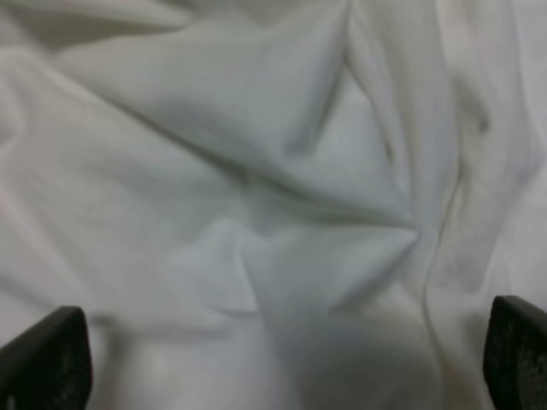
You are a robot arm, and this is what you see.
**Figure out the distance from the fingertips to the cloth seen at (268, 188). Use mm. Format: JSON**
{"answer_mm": 37}

